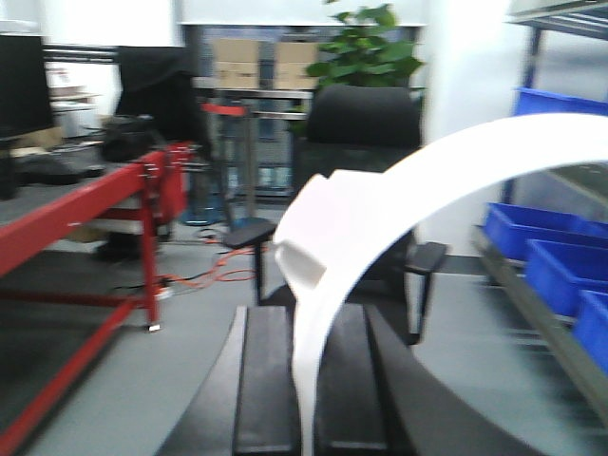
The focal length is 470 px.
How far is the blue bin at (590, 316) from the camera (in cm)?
143.9
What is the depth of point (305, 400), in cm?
8.4
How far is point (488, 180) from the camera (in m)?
0.083
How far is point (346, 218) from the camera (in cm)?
10.8
